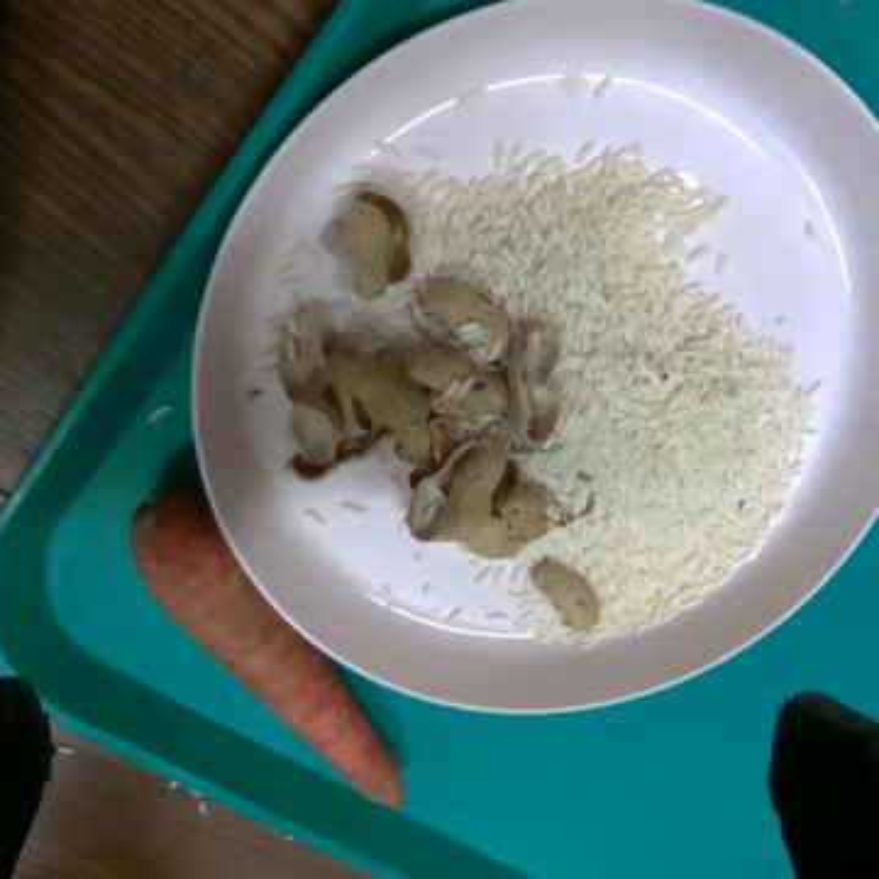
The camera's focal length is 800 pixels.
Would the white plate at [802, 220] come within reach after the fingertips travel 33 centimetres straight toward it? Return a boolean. true
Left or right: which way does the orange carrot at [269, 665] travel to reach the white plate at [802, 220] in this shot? right
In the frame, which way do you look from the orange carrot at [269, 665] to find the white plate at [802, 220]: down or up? up
